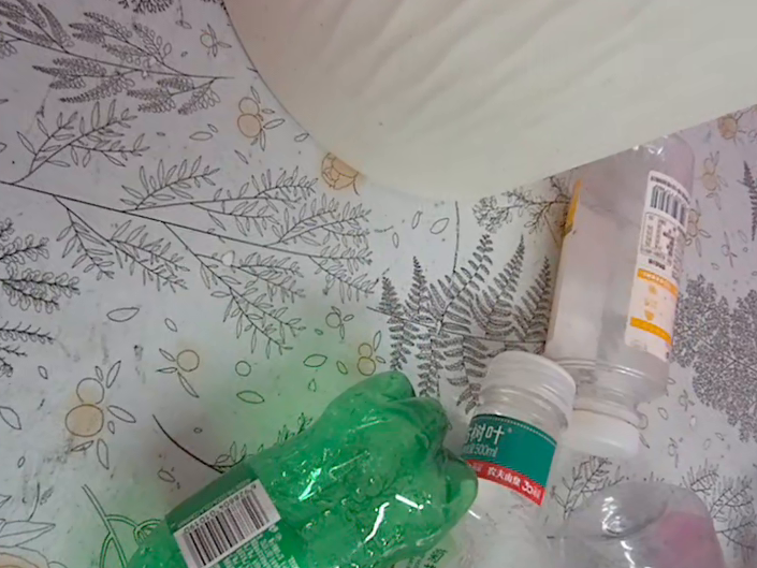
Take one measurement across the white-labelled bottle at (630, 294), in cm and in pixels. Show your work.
Physical size: about 5.7 cm
Edges: (555, 284), (676, 301)
Size in the image = sqrt((676 - 555)^2 + (301 - 284)^2) = 122 px
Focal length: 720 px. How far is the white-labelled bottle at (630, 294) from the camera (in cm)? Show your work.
Depth = focal length * physical size / size in the image = 720 * 5.7 / 122 = 33.6 cm
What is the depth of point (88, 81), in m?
0.281
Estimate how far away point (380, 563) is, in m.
0.254
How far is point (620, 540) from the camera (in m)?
0.330
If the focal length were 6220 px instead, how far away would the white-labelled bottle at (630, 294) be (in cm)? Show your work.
Depth = focal length * physical size / size in the image = 6220 * 5.7 / 122 = 290.6 cm
